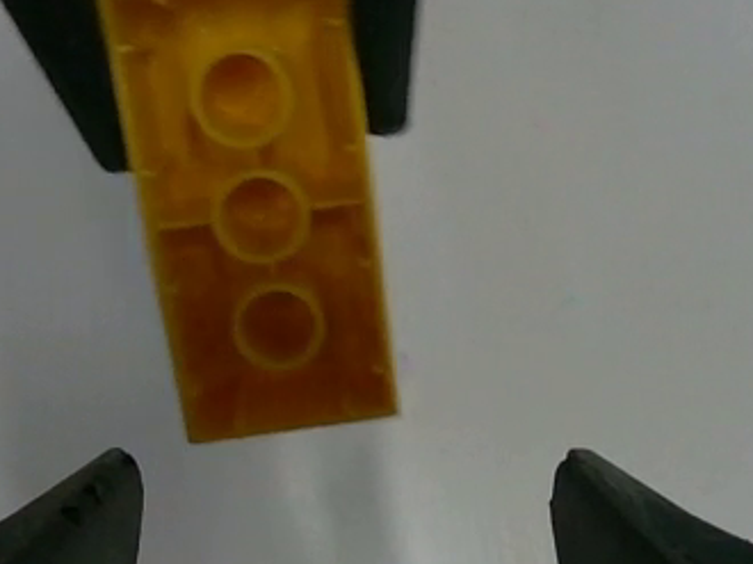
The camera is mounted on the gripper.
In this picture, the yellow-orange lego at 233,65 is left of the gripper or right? Left.
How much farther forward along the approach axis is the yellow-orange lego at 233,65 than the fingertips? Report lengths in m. 0.030m.
